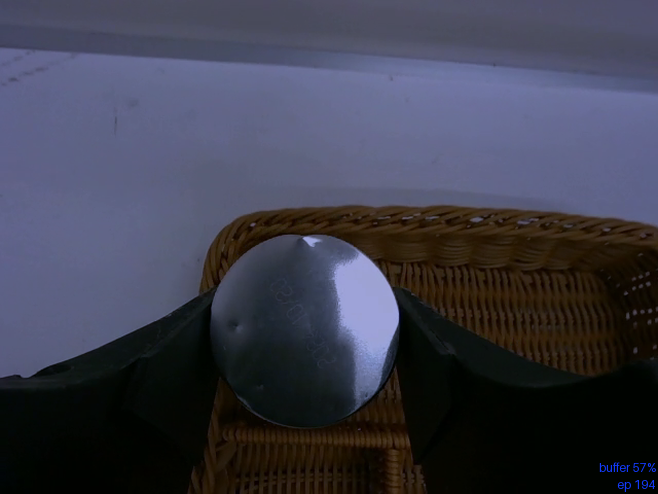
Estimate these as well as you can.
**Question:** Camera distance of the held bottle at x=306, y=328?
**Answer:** 12.1 cm

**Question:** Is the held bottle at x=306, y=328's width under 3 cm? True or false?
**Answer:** false

